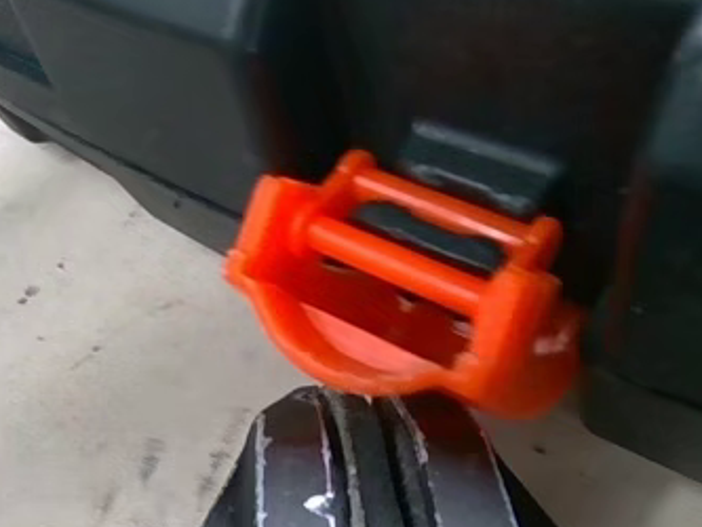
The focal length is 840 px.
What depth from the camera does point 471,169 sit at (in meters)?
0.073

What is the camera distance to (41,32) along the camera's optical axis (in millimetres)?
87

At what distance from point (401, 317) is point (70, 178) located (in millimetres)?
86

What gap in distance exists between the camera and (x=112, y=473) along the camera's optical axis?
10.6 centimetres

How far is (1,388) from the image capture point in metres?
0.118

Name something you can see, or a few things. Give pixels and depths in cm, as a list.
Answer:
- orange latch (414, 289): 7.0 cm

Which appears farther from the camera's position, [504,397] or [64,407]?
[64,407]

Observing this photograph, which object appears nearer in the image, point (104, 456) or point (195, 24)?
point (195, 24)

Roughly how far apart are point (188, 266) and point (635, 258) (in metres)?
0.075

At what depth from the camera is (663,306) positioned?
67mm

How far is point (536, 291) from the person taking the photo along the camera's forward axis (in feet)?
0.219

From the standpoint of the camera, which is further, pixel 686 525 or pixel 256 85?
pixel 686 525

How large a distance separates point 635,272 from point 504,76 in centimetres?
1.8

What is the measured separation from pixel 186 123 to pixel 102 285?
0.050 m

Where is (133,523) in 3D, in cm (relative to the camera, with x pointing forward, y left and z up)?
(10.2, 2.7, -3.3)

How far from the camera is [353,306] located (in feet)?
0.244

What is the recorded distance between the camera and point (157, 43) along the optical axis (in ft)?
0.244

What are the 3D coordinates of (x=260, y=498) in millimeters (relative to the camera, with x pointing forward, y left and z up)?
(68, 7, -20)
